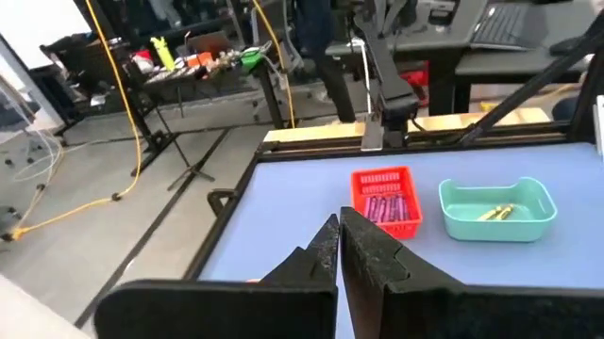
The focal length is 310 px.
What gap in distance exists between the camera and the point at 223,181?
7.708ft

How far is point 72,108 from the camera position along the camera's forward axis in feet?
13.29

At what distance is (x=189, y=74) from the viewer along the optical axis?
2038 millimetres

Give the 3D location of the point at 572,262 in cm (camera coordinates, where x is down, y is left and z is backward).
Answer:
(12.9, -38.5, -43.5)

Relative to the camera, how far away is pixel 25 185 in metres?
3.08

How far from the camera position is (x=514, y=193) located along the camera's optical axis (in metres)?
0.52

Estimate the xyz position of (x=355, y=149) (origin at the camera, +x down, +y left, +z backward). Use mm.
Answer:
(-58, -127, -765)

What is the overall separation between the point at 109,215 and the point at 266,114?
163.9cm

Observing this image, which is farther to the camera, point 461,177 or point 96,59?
point 96,59

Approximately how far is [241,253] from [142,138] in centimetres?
318.6

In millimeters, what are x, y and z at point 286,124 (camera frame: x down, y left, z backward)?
(-433, 164, -2770)

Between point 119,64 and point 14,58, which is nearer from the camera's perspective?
point 119,64

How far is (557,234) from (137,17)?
4.00 metres

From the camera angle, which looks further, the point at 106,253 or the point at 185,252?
the point at 106,253

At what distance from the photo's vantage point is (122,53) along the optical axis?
2011 mm

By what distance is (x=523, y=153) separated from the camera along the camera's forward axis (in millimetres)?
630

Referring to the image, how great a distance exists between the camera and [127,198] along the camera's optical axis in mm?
2470

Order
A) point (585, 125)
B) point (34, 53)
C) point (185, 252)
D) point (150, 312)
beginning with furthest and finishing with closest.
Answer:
point (34, 53), point (185, 252), point (585, 125), point (150, 312)

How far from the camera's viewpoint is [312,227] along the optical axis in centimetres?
60.4

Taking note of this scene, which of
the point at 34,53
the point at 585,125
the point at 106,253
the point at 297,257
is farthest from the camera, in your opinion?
the point at 34,53

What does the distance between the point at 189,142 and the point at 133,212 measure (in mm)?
959

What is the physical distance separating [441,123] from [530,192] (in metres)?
0.32

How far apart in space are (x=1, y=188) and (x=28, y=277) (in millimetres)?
1834
